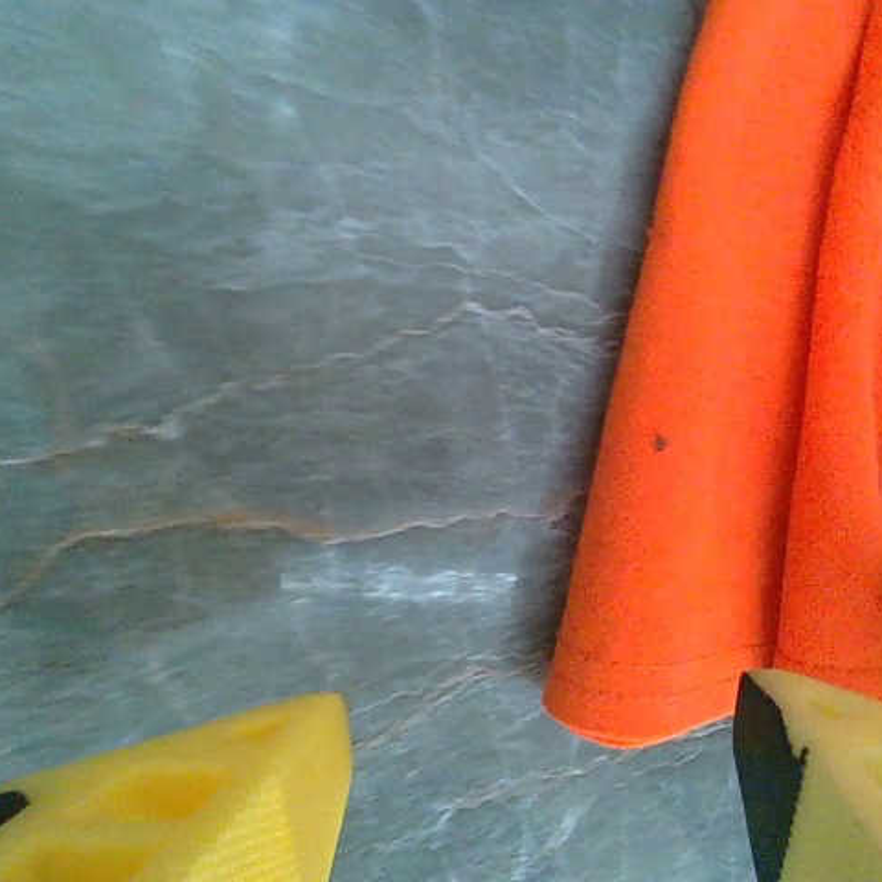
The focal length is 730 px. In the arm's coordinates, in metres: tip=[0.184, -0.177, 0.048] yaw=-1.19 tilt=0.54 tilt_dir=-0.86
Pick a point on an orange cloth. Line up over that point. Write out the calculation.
Orange cloth: at (877, 329)
Going straight down, the gripper lands at: (428, 585)
Gap right in the picture ~ 0.101 m
Gap up in the picture ~ 0.038 m
Picture right, in the arm's axes = (cos(yaw), sin(yaw)) = (cos(-1.19), sin(-1.19)) = (0.372, -0.928)
Picture up, in the arm's axes = (-sin(yaw), cos(yaw)) = (0.928, 0.372)
Move = gap right * picture right + gap up * picture up = 0.101 * (0.372, -0.928) + 0.038 * (0.928, 0.372) = (0.073, -0.080) m
Target = tip + move = (0.184, -0.177) + (0.073, -0.080) = (0.257, -0.257) m
Length of the move = sqrt(0.073**2 + (-0.080)**2) = 0.108 m
Lined up already (within 0.02 m)? 0.108 >= 0.02, so no
